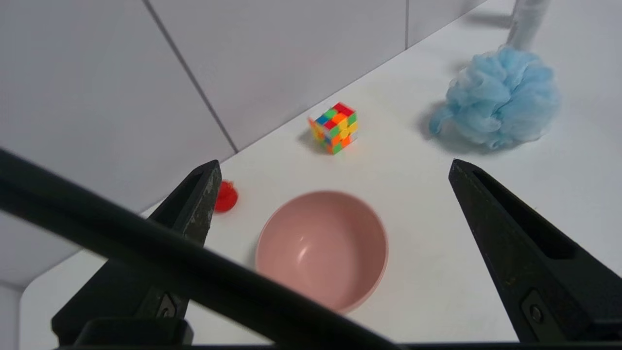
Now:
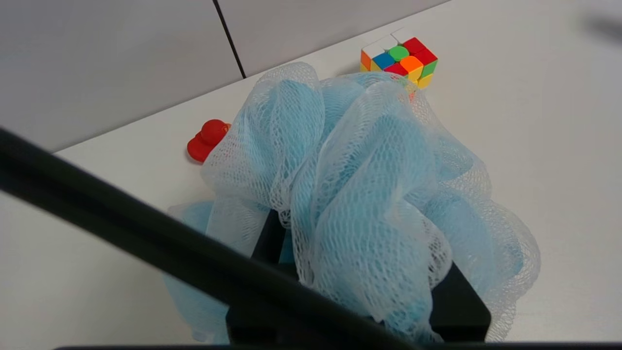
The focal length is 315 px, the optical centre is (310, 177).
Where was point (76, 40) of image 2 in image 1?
[129, 148]
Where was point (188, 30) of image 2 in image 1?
[195, 128]
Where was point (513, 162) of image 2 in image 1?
[424, 164]
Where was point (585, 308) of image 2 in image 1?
hidden
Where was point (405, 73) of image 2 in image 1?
[335, 124]
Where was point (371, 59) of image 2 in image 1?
[314, 121]
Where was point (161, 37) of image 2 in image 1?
[179, 136]
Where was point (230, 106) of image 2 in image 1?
[230, 172]
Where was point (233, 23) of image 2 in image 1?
[223, 118]
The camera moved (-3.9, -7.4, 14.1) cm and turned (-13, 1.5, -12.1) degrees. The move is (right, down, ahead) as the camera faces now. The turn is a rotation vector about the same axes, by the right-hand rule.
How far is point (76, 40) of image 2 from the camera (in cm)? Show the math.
Same point in image 1: (129, 148)
Lens distortion: small
Without the rotation = (129, 148) rotated by (13, -1.5, 12.1) degrees = (125, 30)
Disparity in x = 125 - 76 = 49 px
Pixels from centre = 125 - 310 = -185 px
Depth = (focal length × move right - pixels from centre × move ahead) / disparity = (315 × (-3.9) - (-185) × 14.1) / 49 = (-1228.5 - (-2608.5)) / 49 = 1380 / 49 = 28.2 cm
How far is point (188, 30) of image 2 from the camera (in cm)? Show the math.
Same point in image 1: (195, 128)
Lens distortion: small
Without the rotation = (195, 128) rotated by (13, -1.5, 12.1) degrees = (199, 24)
Disparity in x = 199 - 188 = 11 px
Pixels from centre = 199 - 310 = -111 px
Depth = (focal length × move right - pixels from centre × move ahead) / disparity = (315 × (-3.9) - (-111) × 14.1) / 11 = (-1228.5 - (-1565.1)) / 11 = 336.6 / 11 = 30.6 cm
